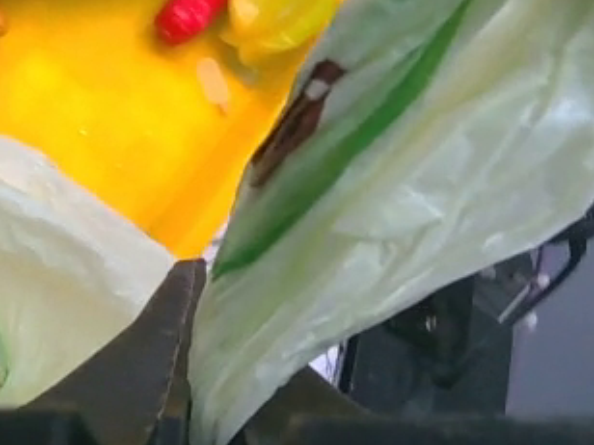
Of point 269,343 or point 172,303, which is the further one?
point 172,303

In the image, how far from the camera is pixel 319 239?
0.260 ft

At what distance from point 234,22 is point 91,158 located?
0.118 m

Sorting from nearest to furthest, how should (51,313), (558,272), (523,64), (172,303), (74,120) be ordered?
(523,64), (172,303), (51,313), (74,120), (558,272)

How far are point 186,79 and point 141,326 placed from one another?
0.342 metres

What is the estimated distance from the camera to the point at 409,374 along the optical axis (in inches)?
18.67

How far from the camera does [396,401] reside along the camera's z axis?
1.515 ft

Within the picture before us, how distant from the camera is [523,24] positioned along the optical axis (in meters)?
0.067

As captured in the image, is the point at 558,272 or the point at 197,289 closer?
the point at 197,289

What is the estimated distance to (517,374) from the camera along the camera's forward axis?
1.773ft

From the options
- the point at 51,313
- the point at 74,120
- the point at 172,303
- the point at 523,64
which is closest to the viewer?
the point at 523,64

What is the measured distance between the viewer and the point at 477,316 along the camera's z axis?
52.7 centimetres

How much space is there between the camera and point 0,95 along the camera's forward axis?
357mm

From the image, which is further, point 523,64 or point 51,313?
point 51,313

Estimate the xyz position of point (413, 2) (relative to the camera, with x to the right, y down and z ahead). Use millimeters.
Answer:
(10, -19, 66)

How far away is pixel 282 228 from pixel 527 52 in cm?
3.1

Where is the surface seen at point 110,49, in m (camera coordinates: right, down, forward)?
(-0.102, -0.096, 0.405)

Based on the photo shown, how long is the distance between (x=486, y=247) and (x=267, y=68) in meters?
0.386

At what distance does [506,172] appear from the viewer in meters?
0.072

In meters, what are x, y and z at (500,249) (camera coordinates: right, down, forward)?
(0.019, 0.003, 0.075)

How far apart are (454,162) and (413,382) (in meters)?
0.420

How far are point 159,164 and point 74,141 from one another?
0.048 meters

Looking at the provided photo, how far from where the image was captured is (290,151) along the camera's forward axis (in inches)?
3.14
